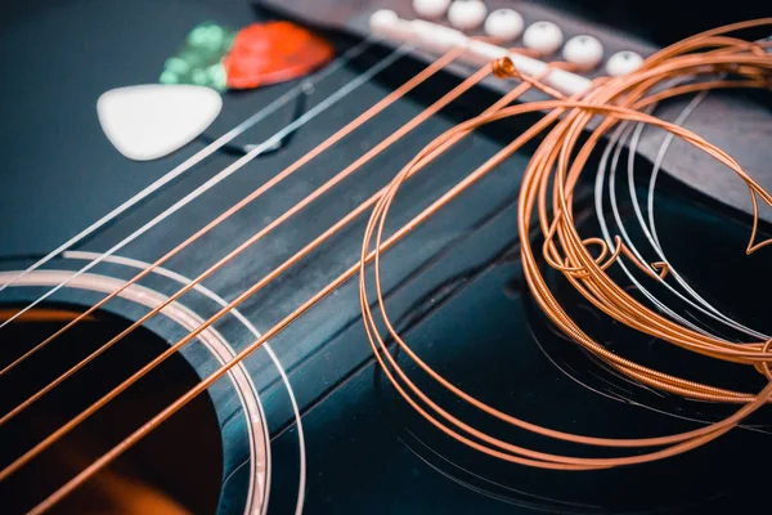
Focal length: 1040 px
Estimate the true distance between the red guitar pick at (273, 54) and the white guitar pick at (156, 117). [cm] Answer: I get 3.4 cm.
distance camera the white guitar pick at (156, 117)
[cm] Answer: The depth is 25.3 cm.
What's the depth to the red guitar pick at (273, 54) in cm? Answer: About 26.3 cm from the camera.
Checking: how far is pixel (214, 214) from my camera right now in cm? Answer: 23.5 cm, roughly.
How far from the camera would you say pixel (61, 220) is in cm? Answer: That's 24.0 cm.
